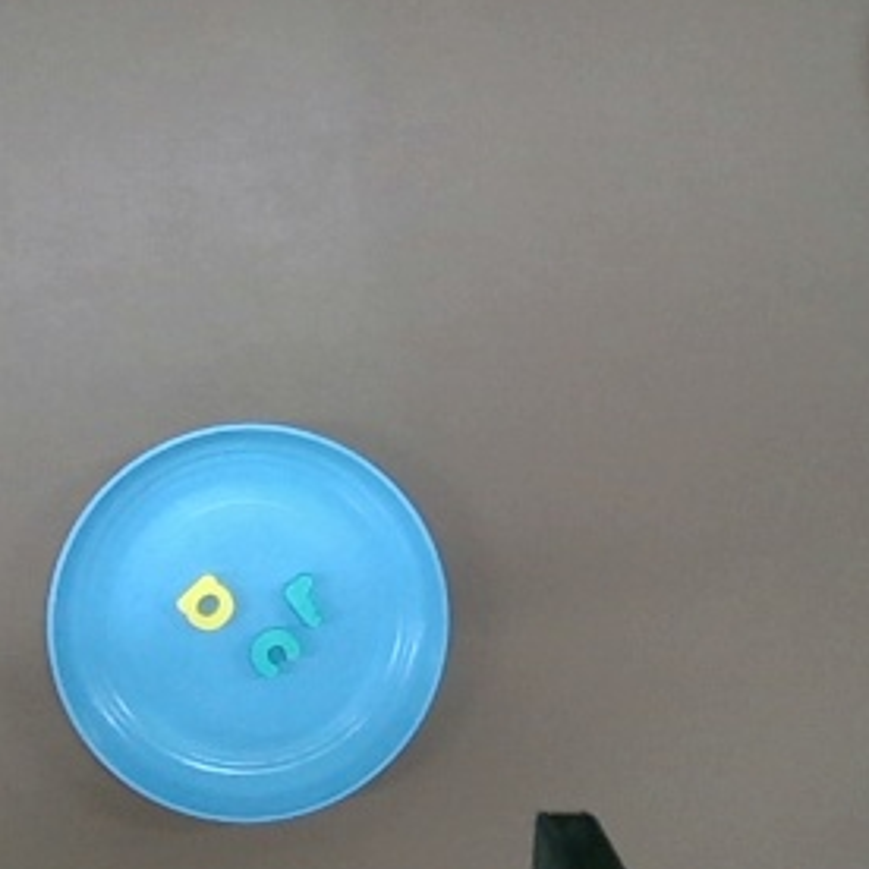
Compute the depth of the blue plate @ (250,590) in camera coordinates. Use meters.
0.623 m
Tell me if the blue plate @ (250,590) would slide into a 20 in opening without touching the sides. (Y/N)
Y
